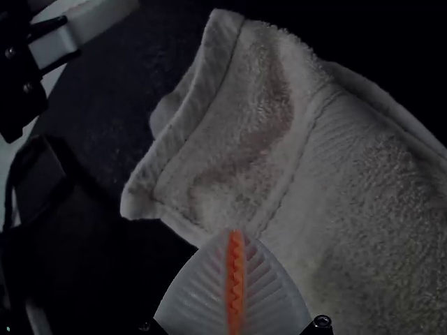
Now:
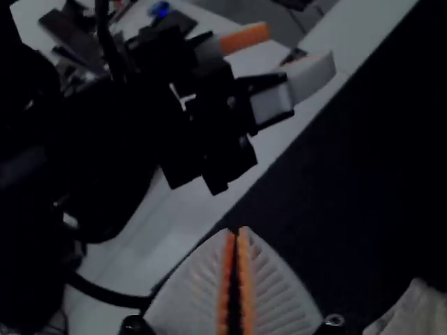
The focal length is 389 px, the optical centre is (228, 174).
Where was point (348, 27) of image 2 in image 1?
out of view
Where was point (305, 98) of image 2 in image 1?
moved
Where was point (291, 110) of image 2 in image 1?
moved
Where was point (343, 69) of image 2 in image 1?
out of view
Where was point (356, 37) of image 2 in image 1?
out of view
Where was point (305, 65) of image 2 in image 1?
moved
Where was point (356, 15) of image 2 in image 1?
out of view
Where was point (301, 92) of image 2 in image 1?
moved
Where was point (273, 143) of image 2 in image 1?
out of view
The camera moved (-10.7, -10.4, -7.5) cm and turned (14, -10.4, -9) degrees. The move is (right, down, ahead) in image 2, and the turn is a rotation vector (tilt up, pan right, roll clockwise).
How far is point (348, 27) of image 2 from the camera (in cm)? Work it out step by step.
In image 1: out of view, so can't triangulate
Depth by eye ≈ 58.5 cm
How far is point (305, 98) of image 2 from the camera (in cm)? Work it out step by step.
In image 1: it moved, so can't triangulate
Depth by eye ≈ 18.8 cm
